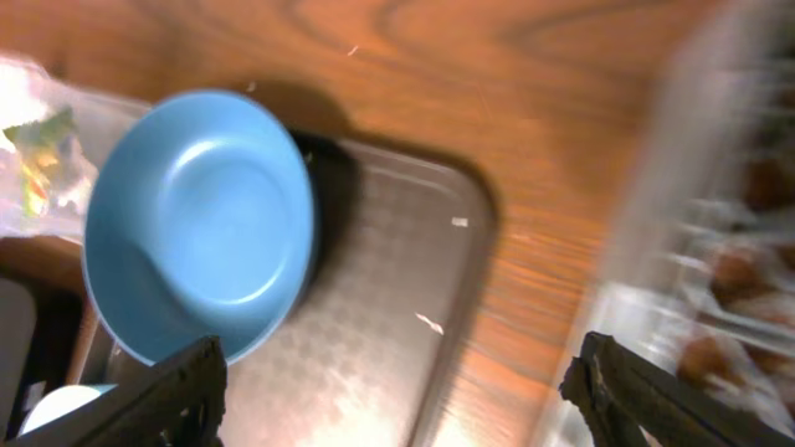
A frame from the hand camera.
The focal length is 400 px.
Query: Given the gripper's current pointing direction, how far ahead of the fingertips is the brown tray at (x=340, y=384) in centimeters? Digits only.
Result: 14.6
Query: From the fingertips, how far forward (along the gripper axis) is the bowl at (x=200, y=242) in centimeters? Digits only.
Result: 22.6
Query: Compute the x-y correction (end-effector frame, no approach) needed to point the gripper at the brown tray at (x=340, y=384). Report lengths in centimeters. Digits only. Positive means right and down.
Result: -4.0, 15.9
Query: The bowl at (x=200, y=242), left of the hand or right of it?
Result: left
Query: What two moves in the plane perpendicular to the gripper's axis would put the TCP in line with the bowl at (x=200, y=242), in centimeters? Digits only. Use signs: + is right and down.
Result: -16.4, 8.5
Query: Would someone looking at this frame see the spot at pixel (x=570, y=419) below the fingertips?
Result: yes
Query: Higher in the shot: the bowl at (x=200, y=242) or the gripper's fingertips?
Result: the bowl at (x=200, y=242)
